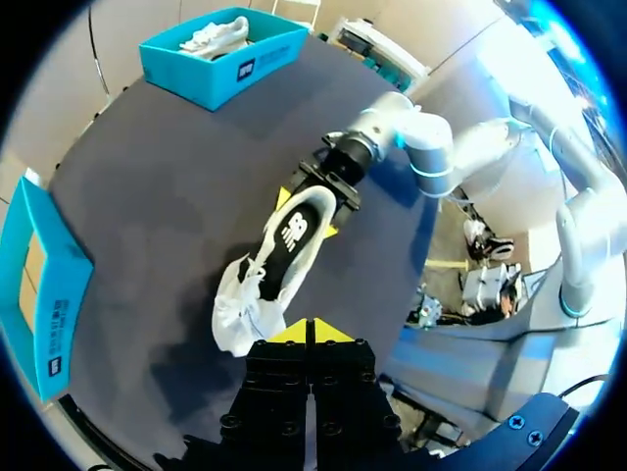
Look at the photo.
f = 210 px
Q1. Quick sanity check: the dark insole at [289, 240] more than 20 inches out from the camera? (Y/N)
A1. N.

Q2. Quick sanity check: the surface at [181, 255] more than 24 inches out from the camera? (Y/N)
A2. N.

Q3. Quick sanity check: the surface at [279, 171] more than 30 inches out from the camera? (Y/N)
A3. N.

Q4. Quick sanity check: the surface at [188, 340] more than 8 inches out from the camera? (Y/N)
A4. Y.

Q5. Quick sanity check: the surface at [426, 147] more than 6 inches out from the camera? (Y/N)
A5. Y.

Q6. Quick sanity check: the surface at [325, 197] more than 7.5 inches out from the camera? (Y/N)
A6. Y.

